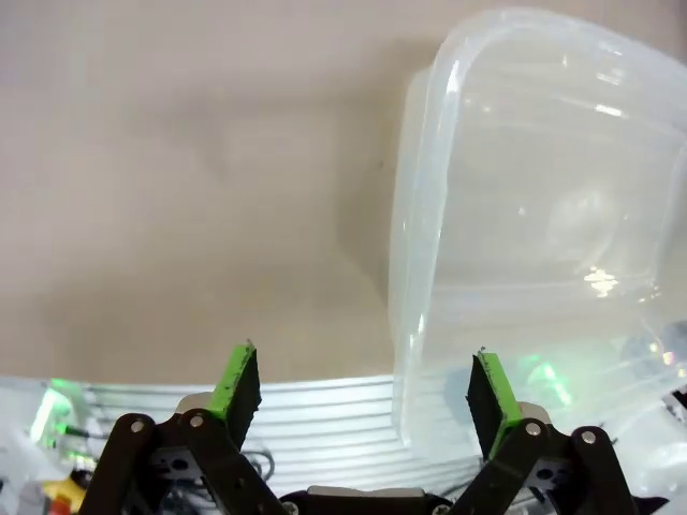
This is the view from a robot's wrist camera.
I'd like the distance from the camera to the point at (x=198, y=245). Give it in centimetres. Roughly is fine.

about 22 centimetres

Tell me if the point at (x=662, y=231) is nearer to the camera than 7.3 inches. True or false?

false

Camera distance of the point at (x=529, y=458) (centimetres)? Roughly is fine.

about 8 centimetres

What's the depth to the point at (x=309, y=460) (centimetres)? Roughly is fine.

about 53 centimetres

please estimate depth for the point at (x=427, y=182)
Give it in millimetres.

about 225 millimetres

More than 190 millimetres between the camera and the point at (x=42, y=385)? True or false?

true

